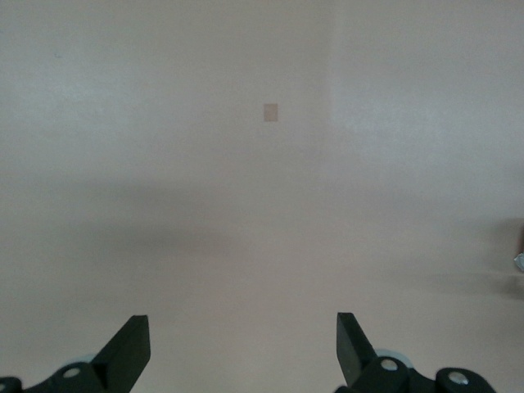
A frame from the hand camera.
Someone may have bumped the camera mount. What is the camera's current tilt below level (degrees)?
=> approximately 82°
